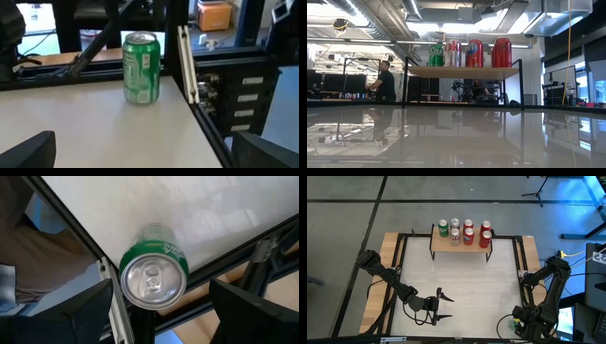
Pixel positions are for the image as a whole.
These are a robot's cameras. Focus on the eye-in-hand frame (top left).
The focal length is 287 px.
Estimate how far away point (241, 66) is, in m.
0.597
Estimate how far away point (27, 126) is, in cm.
49.0
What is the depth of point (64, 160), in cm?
41.5
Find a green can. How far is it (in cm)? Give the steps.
Position in the image: (141, 66)
Opposite edges: (141, 32), (141, 103)
Size in pixels = 103 - 32 = 71 px
Actual size ≈ 12.5 cm
Depth = focal length * actual size / size in pixels = 287 * 12.5 / 71 = 50.5 cm
